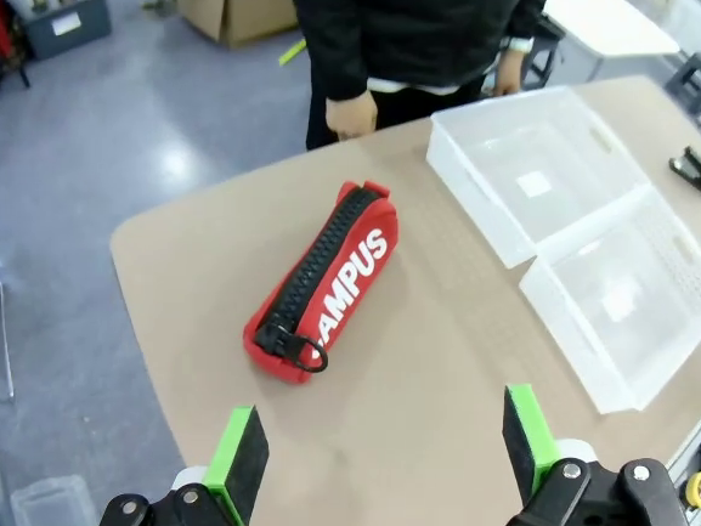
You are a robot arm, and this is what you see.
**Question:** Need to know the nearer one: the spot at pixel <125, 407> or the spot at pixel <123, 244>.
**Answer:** the spot at pixel <123, 244>

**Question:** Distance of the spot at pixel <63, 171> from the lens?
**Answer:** about 63.2 in

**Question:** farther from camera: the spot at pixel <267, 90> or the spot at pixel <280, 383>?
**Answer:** the spot at pixel <267, 90>

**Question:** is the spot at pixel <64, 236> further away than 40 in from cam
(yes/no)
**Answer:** yes

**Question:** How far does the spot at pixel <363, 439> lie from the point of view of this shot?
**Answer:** about 16.1 in

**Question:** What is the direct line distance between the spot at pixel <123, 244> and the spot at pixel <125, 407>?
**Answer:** about 37.8 in

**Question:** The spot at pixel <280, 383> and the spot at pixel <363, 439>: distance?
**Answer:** about 4.0 in

